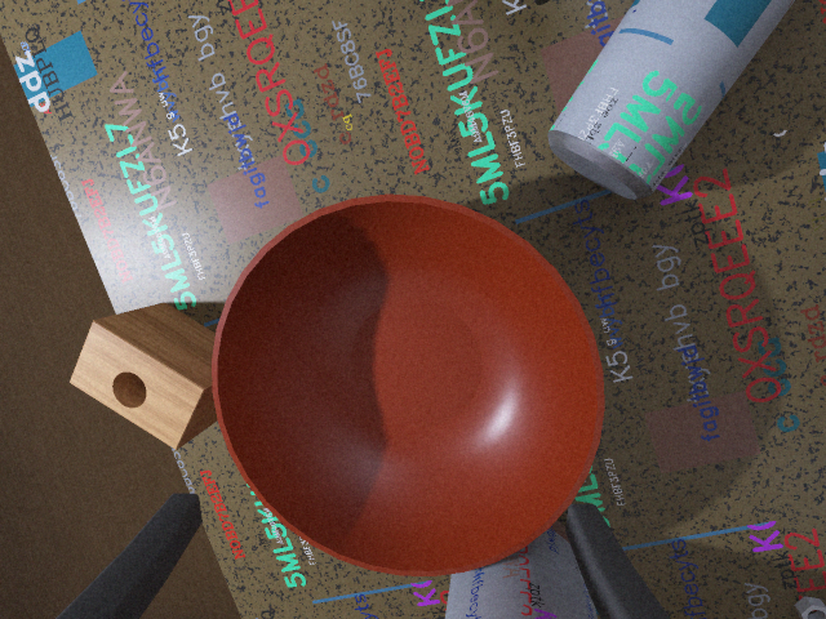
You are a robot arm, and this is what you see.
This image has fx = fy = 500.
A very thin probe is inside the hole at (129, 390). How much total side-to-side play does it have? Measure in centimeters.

2.0

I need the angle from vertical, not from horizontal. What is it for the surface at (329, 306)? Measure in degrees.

55

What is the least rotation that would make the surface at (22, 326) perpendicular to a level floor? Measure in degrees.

0

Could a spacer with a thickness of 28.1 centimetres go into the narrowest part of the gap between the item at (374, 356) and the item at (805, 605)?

Nope.

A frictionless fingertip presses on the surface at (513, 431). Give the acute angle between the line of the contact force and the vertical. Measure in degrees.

42

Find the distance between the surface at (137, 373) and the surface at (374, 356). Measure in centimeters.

12.2

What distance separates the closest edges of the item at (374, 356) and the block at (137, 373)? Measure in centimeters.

0.7

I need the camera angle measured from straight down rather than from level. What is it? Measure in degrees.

15

